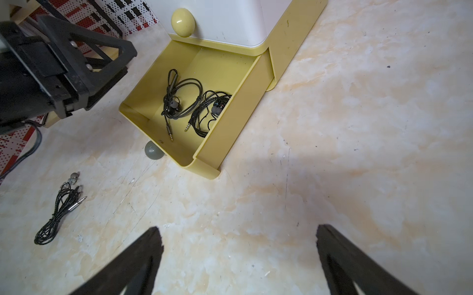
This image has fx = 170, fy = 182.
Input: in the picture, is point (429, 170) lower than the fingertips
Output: No.
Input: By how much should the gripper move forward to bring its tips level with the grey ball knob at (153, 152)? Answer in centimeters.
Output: Estimated 15.0 cm.
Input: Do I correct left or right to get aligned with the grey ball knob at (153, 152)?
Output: Should be left.
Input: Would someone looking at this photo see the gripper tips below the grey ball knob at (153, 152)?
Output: Yes.
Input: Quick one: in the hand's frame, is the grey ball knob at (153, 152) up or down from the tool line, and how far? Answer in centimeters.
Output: Move 2.9 cm down.
